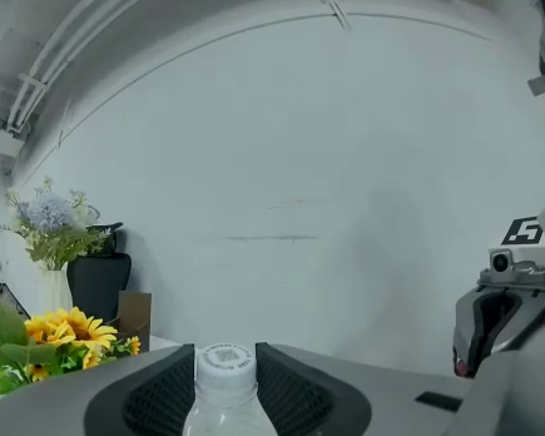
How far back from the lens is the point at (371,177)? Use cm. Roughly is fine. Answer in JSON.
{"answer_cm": 59}
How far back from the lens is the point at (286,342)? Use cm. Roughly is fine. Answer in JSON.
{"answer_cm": 54}
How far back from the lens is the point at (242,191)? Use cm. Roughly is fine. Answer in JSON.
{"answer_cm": 66}
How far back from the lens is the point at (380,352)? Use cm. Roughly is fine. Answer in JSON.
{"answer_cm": 48}
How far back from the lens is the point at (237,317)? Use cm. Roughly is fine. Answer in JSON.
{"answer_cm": 58}
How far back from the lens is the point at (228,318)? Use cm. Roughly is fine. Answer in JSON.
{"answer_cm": 59}
